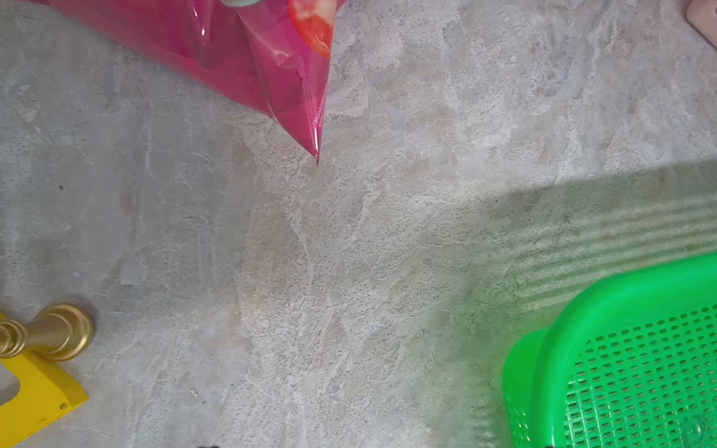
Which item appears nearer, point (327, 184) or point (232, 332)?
point (232, 332)

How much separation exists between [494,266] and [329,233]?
0.402 feet

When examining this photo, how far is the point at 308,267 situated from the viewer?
0.230 m

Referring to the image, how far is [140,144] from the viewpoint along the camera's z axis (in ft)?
0.765

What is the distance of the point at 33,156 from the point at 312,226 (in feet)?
0.545

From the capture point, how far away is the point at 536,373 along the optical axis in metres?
0.145

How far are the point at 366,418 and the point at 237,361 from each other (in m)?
0.090

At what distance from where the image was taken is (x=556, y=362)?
141 mm

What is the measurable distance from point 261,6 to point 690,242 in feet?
1.163

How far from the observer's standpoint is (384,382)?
221 mm

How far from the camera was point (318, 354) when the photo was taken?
22.0 centimetres

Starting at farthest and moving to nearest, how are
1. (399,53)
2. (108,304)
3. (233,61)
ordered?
(399,53), (108,304), (233,61)

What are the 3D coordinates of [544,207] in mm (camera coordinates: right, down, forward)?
(144, -11, 258)

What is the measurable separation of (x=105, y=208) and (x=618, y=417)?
1.236ft

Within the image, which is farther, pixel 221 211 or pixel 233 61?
pixel 221 211

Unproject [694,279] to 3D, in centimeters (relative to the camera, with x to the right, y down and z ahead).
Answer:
(16.9, 2.6, 15.7)

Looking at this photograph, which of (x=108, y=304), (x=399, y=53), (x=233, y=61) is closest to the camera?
(x=233, y=61)

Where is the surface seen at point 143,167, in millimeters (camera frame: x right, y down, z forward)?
(-134, -32, 231)

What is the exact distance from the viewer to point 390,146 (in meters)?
0.252

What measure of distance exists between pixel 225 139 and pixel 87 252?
103mm

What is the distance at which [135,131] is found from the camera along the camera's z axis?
0.769 feet

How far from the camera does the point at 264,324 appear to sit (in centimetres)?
22.0

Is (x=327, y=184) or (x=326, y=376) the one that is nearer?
(x=326, y=376)
